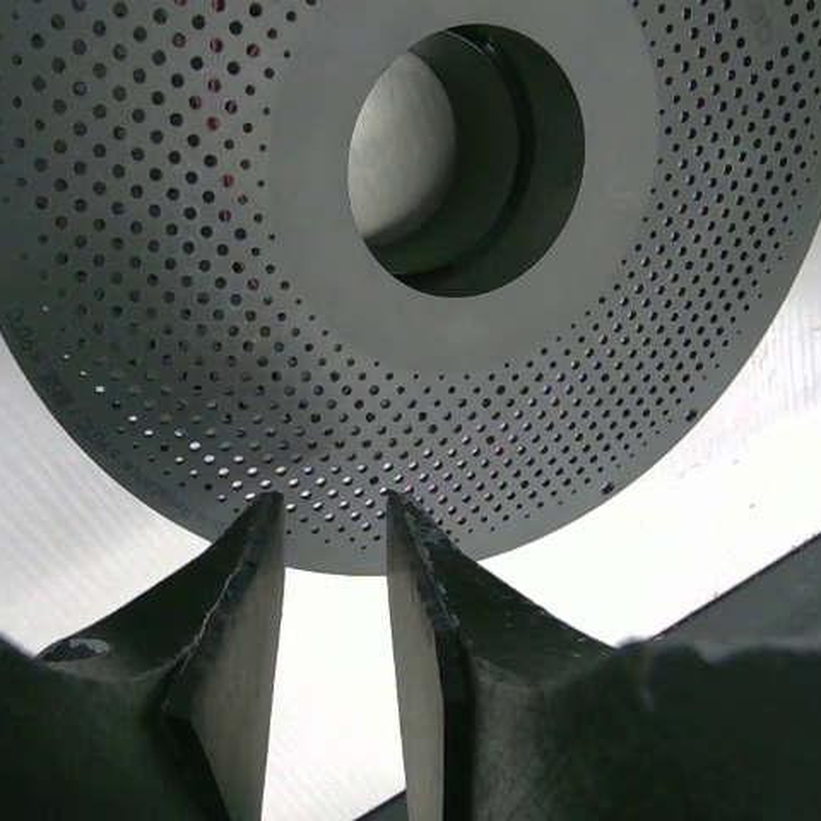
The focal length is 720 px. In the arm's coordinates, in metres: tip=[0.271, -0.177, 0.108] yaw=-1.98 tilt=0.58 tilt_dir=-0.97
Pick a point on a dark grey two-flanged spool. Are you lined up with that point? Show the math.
Dark grey two-flanged spool: pixel (245, 366)
Spot straight below the gripper: (306, 467)
Gap right in the picture ≈ -0.014 m
Gap up in the picture ≈ 0.028 m
Picture right, in the arm's axes = (cos(yaw), sin(yaw)) = (cos(-1.98), sin(-1.98)) = (-0.398, -0.917)
Picture up, in the arm's axes = (-sin(yaw), cos(yaw)) = (0.917, -0.398)
Move = gap right × picture right + gap up × picture up = -0.014 × (-0.398, -0.917) + 0.028 × (0.917, -0.398) = (0.031, 0.002) m
New position = tip + move = (0.271, -0.177) + (0.031, 0.002) = (0.302, -0.175) m
Distance to move = √(0.031² + 0.002²) = 0.031 m
Lined up (within 0.02 m)? 0.031 ≥ 0.02, so no
